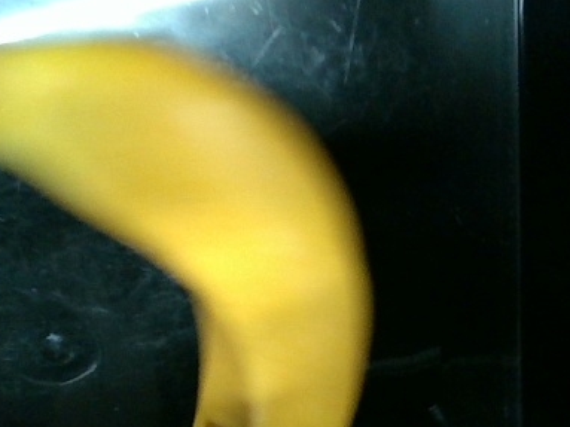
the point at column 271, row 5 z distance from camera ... 158mm
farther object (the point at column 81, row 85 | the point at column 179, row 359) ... the point at column 179, row 359
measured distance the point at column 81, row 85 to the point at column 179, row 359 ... 101mm
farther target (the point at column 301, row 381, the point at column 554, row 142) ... the point at column 554, row 142
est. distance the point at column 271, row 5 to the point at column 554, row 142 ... 87mm
